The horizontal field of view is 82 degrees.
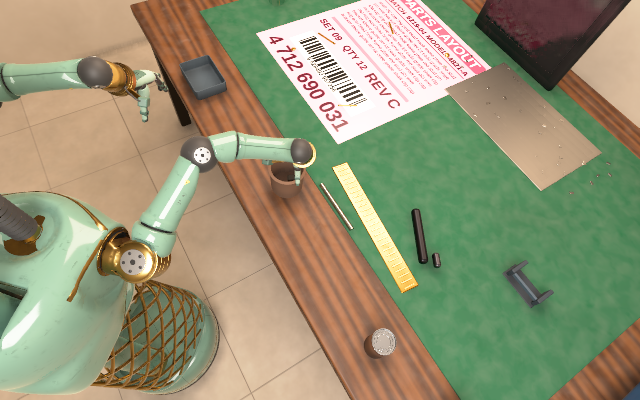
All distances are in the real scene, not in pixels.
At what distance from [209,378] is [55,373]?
3.211ft

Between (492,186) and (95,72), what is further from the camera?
(492,186)

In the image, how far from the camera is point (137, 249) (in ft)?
2.227

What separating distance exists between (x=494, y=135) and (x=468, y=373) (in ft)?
2.727

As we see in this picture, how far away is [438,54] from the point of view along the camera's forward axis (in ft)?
5.053

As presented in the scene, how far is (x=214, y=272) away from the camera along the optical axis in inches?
69.36

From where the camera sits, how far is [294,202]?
3.824 ft

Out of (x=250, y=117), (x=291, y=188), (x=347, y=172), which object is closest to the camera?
(x=291, y=188)

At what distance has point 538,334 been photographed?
1.036m

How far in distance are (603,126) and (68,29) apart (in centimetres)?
273.3

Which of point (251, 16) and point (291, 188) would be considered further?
point (251, 16)

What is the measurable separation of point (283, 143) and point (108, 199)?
4.897 ft

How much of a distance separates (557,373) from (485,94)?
99.2 centimetres

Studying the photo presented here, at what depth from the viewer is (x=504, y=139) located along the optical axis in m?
1.354

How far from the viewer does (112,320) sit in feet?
2.499

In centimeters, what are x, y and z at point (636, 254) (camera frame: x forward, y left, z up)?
(118.4, -101.1, -17.4)

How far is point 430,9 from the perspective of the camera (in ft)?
5.506

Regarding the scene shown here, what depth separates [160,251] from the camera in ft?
2.271

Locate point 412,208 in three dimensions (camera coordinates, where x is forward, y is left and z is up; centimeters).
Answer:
(118.8, -29.6, -2.7)

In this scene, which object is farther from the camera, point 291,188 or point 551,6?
point 551,6

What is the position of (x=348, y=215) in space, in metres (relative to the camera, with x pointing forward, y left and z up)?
(1.155, -0.089, -0.048)

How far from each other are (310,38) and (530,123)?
0.921 metres

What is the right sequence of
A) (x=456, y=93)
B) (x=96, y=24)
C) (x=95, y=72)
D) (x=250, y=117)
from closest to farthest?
1. (x=95, y=72)
2. (x=250, y=117)
3. (x=456, y=93)
4. (x=96, y=24)
